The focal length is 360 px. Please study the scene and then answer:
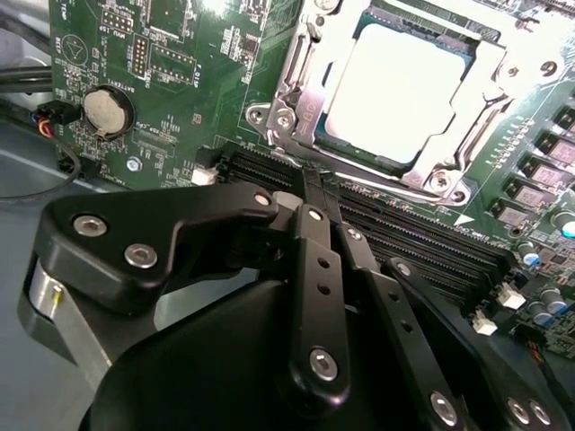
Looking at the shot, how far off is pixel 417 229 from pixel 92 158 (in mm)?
164

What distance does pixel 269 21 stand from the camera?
0.439ft

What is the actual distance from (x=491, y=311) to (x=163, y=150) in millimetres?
172

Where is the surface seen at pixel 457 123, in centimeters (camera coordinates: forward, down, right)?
(13.4, -3.4, 6.5)

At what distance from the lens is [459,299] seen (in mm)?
178

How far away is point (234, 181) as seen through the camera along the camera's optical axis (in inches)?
6.58

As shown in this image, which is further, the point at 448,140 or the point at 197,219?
the point at 448,140

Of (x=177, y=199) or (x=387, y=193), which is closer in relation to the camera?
(x=177, y=199)

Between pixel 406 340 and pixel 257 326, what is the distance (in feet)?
0.107

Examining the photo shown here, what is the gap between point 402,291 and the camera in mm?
99

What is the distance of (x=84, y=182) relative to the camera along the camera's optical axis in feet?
0.595

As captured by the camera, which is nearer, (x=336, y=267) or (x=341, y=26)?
(x=336, y=267)

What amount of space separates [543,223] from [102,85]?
203mm

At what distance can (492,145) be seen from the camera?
0.462ft

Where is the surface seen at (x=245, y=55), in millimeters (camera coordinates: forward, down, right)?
(141, -63, -16)

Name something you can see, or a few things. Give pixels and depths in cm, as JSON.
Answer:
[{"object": "cpu cover", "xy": [304, 85], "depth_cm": 13.7}]

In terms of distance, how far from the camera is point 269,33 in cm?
13.6

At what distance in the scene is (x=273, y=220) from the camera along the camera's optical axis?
112 mm
